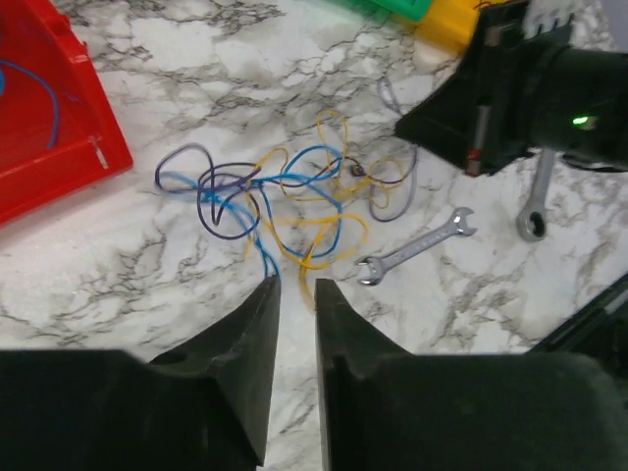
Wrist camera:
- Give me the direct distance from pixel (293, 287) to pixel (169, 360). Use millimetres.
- Roughly 222 millimetres
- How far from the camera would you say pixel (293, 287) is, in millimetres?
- Roughly 291 millimetres
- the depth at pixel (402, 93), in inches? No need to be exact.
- Roughly 15 inches
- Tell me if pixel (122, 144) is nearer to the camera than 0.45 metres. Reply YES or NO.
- YES
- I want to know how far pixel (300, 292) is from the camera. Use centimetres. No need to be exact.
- Roughly 29 centimetres
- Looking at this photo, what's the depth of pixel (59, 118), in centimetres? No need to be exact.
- Roughly 24 centimetres
